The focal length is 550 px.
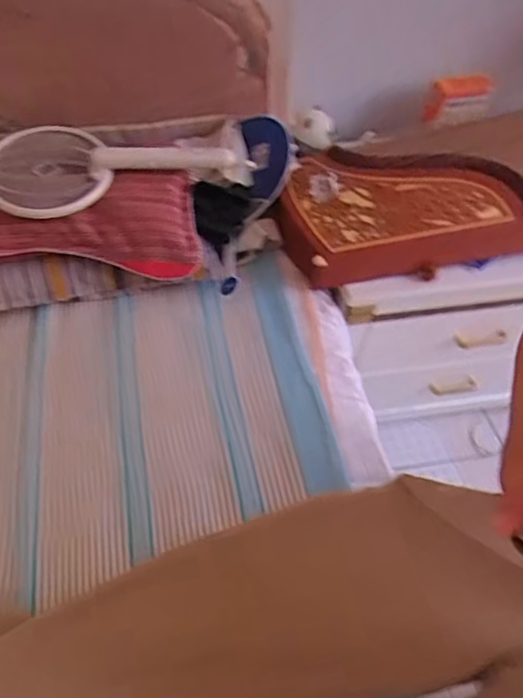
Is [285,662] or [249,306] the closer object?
[285,662]

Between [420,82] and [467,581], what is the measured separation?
1019 mm

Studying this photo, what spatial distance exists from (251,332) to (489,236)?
16.95 inches

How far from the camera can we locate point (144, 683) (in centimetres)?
58.2

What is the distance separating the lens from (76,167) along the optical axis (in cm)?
92.3

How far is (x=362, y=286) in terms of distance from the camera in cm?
99.0

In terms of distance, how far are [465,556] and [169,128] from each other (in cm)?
88.5

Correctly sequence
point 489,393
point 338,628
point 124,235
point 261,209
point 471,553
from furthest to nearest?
point 489,393 → point 261,209 → point 124,235 → point 338,628 → point 471,553

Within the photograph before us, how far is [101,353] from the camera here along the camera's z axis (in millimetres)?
862

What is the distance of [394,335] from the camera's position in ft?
3.685

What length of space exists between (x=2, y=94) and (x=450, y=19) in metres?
0.853

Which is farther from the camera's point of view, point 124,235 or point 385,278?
point 385,278

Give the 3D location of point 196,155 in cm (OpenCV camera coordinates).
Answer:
(-11.6, -32.4, 92.3)

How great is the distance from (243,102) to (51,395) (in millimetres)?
663

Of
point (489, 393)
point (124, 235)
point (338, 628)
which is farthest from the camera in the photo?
point (489, 393)

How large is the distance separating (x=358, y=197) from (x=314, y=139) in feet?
0.752

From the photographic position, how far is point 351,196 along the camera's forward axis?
3.215 feet

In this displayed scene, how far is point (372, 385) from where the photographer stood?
1.237m

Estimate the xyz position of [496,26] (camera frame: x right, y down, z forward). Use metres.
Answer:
(0.445, -0.629, 1.170)

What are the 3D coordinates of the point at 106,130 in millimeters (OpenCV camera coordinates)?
(-296, -410, 1010)

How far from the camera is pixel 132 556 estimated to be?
0.887m

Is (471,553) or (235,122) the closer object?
(471,553)

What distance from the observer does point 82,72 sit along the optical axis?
0.991 meters
